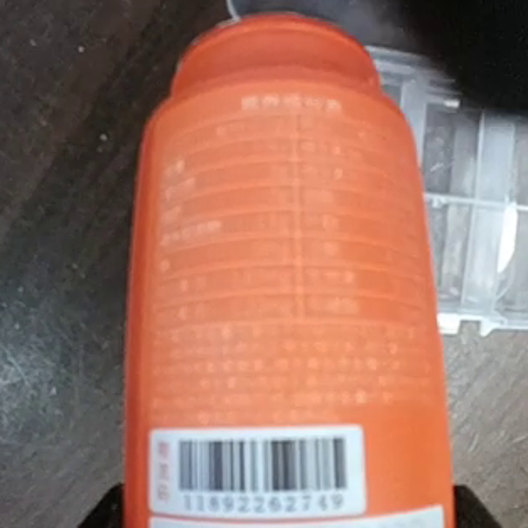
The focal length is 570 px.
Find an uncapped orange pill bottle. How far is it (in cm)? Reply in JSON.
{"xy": [285, 311], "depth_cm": 7.0}
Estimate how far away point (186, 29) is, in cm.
14.7
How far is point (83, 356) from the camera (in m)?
0.149
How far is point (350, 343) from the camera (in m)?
0.070
